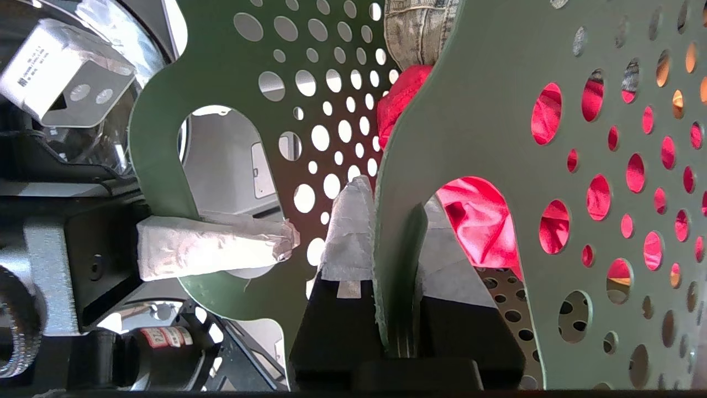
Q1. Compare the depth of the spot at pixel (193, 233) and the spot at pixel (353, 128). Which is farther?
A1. It would be the spot at pixel (353, 128).

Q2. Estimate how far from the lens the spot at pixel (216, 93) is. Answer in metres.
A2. I'd estimate 0.181m.

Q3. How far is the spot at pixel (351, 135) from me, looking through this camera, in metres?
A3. It's about 0.257m away.

